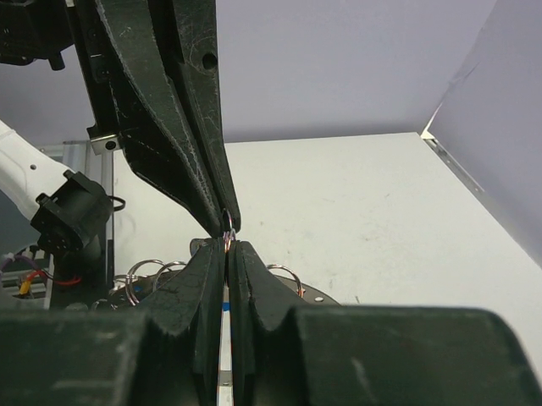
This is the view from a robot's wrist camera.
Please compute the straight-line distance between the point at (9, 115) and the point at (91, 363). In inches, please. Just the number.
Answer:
29.5
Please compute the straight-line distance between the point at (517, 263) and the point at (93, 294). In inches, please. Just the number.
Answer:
27.3
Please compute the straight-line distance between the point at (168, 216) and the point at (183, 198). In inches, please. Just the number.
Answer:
17.4
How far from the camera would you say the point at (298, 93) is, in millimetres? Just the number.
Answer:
760
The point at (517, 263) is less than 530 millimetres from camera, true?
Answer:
No.
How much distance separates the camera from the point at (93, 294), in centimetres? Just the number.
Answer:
47.4
